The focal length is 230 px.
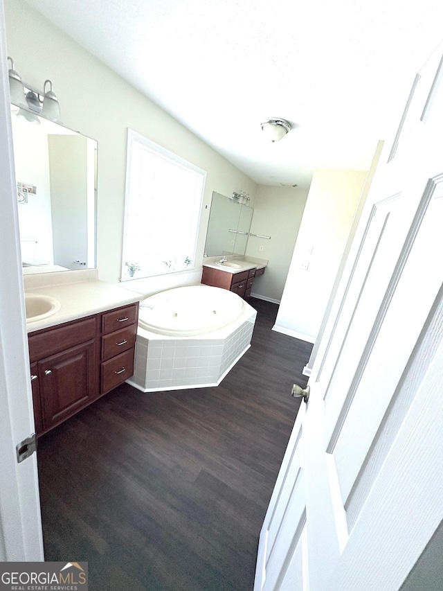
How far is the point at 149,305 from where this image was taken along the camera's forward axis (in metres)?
2.34

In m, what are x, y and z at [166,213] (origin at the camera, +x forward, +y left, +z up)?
(2.85, 0.69, 1.03)

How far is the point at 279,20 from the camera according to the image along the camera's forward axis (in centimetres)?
104

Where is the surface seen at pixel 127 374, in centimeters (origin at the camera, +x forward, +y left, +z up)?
(194, 81, -68)

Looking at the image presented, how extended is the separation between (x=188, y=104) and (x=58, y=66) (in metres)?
0.94

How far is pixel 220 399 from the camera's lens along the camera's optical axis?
80.3 inches

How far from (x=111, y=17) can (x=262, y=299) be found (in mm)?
4530

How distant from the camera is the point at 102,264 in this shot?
2061mm

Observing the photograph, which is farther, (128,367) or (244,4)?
(128,367)

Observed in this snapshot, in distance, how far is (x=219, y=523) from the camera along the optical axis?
1200 mm

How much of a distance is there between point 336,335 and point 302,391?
280mm

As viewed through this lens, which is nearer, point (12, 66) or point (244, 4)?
point (244, 4)

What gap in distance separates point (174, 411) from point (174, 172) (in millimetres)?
2605

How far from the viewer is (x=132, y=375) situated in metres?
2.01

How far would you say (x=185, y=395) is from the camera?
2.02 metres

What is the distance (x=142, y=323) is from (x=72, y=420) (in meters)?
0.84

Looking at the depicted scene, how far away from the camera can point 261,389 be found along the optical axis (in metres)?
2.27

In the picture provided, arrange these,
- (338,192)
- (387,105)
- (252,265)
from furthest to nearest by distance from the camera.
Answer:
1. (252,265)
2. (338,192)
3. (387,105)

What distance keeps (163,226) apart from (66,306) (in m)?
1.70

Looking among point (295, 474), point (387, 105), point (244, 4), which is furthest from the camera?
point (387, 105)

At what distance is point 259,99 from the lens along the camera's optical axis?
1.67 meters

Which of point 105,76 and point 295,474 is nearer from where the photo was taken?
point 295,474

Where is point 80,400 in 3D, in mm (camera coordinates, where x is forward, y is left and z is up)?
(1602, 997, -744)
